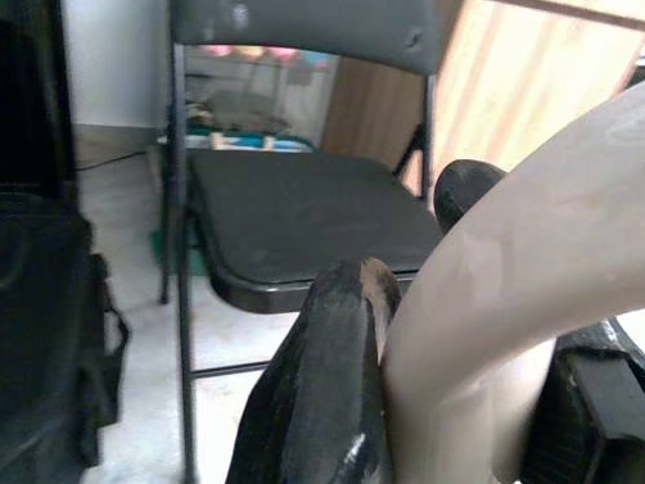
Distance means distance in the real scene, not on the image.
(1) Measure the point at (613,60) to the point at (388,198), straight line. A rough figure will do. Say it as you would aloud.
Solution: sixty-two centimetres
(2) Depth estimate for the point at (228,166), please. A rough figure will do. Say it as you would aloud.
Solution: eighty-two centimetres
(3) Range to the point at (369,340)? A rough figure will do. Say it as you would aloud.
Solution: six centimetres
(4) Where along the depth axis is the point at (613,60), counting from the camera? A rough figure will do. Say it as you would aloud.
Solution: one hundred five centimetres
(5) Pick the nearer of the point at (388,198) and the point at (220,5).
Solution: the point at (220,5)
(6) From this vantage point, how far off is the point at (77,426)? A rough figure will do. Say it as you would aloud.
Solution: seventy-three centimetres
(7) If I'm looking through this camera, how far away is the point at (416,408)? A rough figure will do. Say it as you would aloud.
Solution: six centimetres
